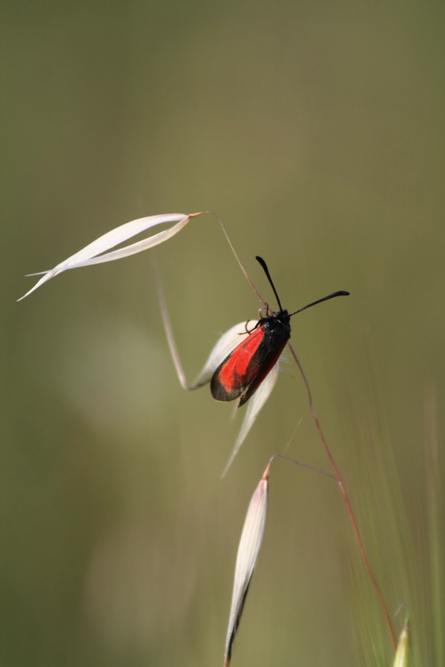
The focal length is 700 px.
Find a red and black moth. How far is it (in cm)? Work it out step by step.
Location: (256, 351)
Endpoints: (219, 400), (340, 290)
Span in the image = √((340 − 219)² + (400 − 290)²) = 164 px
Physical span ≈ 2.3 cm
Distance = focal length × physical span ÷ span in the image = 700 × 2.3 ÷ 164 = 9.8 cm
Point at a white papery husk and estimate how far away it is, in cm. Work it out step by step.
Location: (114, 241)
Endpoints: (19, 299), (200, 213)
Span in the image = √((200 − 19)² + (299 − 213)²) = 200 px
Physical span ≈ 2.5 cm
Distance = focal length × physical span ÷ span in the image = 700 × 2.5 ÷ 200 = 8.8 cm
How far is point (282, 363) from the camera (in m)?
0.102
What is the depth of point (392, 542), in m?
0.082
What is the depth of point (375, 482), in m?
0.081
